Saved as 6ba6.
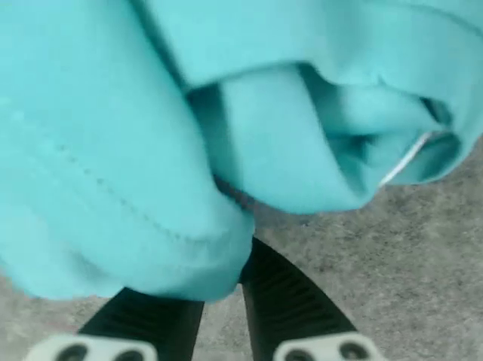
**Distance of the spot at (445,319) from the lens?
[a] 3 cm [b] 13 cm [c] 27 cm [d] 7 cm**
b

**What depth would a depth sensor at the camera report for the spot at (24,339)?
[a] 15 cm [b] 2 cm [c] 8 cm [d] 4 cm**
a

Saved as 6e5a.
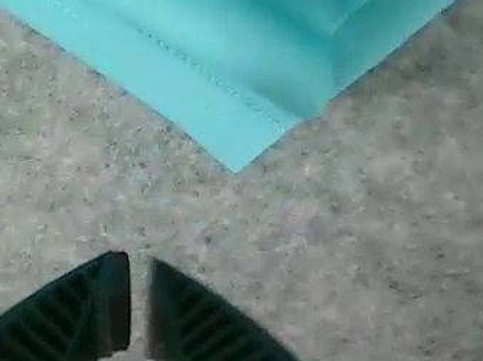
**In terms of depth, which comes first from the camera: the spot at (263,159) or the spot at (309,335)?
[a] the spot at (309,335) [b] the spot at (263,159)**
b

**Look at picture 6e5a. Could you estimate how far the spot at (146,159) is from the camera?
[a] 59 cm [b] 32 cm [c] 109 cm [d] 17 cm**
d

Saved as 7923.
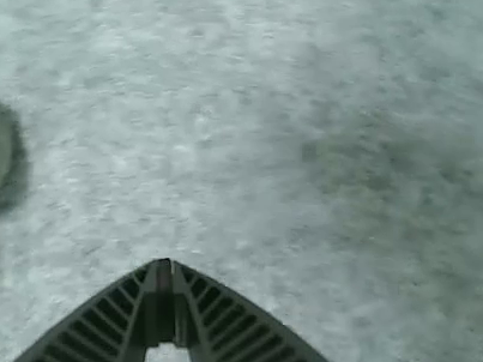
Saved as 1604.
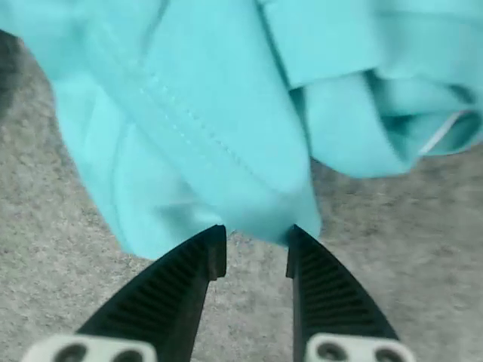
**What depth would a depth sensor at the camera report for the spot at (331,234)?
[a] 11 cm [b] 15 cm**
b

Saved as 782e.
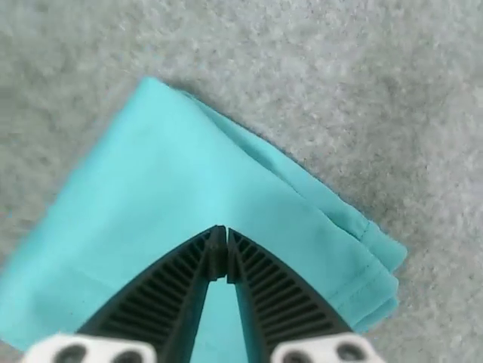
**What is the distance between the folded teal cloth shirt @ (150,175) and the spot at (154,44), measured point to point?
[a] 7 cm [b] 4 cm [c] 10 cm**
a

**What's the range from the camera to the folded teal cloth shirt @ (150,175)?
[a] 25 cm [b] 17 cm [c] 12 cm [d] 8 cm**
b

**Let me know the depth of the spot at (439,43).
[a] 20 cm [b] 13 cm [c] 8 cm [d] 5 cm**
a

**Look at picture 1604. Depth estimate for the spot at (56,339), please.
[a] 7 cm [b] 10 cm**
a

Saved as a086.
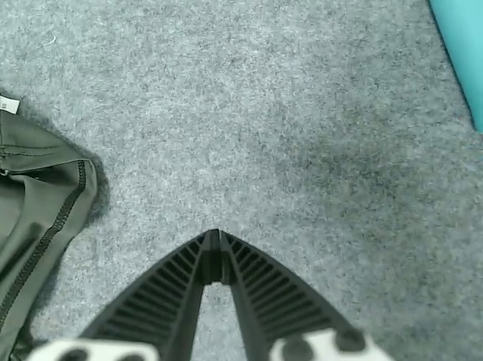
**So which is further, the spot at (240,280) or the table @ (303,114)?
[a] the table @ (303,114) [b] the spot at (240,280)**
a

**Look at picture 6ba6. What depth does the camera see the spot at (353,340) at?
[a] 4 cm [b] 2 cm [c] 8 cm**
c

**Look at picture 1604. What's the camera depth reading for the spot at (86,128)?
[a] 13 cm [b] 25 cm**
a

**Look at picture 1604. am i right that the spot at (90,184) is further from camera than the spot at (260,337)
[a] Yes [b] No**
b

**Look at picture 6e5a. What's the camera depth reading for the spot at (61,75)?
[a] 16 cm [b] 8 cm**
a

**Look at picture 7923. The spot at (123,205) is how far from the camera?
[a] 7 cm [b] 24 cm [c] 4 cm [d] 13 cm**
b

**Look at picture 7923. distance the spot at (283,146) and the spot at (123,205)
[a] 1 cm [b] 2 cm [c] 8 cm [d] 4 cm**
c

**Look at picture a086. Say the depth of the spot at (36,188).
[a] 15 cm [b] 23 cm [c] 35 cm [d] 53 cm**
b

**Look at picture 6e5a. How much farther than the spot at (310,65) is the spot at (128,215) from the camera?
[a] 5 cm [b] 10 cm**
a

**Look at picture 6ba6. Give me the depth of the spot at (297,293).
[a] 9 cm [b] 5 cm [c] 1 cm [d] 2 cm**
a

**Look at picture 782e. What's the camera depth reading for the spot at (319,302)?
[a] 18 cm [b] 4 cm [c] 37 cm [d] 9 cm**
d

